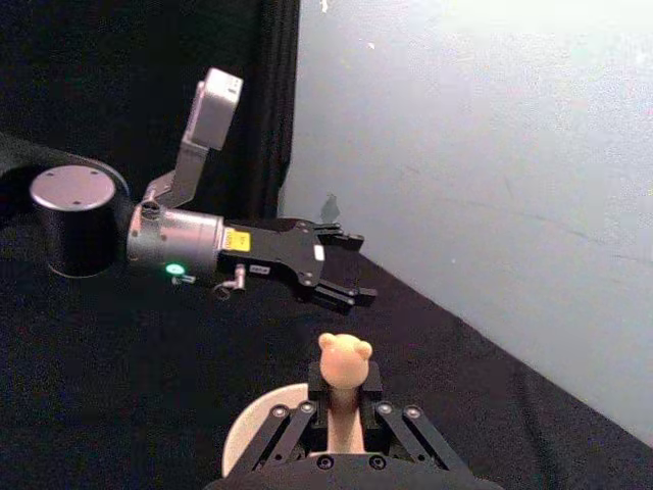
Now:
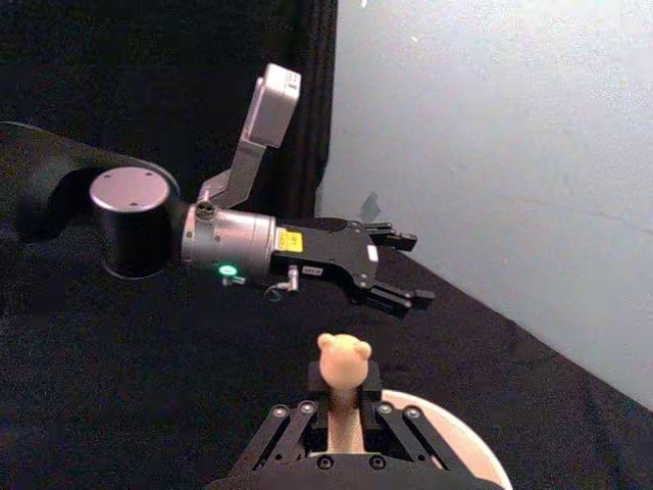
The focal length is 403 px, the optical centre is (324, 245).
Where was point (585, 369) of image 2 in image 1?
[523, 362]
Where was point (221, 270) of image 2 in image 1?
[169, 268]
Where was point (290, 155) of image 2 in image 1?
[251, 156]
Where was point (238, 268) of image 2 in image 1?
[185, 267]
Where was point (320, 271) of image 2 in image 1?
[267, 269]
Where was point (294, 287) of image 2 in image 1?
[240, 285]
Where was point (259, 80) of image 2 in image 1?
[200, 83]
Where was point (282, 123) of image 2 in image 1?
[222, 126]
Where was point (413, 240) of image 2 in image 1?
[360, 240]
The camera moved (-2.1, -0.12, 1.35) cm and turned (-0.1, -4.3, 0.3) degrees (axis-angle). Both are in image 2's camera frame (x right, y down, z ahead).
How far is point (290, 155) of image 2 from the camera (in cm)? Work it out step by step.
Match in image 1: (251, 156)
Lens distortion: small
Corrected for the turn = (251, 156) rotated by (0.1, 4.3, -0.3) degrees = (281, 157)
Shift in x = 281 - 290 = -9 px, too small to triangulate
Depth ≈ 95.6 cm
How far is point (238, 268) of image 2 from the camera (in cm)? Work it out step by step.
Match in image 1: (185, 267)
Lens distortion: small
Corrected for the turn = (185, 267) rotated by (0.1, 4.3, -0.3) degrees = (218, 266)
Shift in x = 218 - 238 = -20 px
Pixels from centre = 218 - 324 = -106 px
Depth = (focal length · move right - pixels from centre · move ahead) / shift = (403 · (-2.1) - (-106) · 1.35) / (-20) = (-846.3 - (-143.1)) / (-20) = -703.2 / (-20) = 35.2 cm
